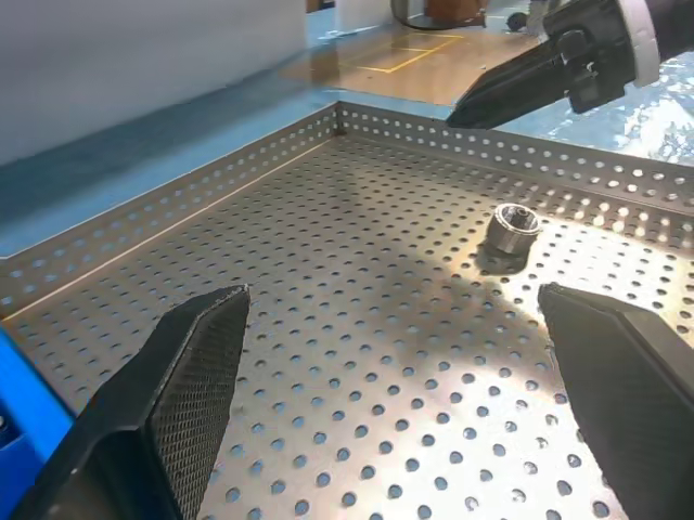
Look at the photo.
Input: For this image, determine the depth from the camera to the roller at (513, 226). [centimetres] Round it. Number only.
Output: 29
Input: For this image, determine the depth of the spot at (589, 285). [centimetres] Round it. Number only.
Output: 28
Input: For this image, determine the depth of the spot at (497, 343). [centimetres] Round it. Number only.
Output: 24
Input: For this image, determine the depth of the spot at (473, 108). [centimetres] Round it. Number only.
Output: 27
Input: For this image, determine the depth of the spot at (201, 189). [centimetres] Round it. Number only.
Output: 38
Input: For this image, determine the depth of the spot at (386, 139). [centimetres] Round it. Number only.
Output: 46
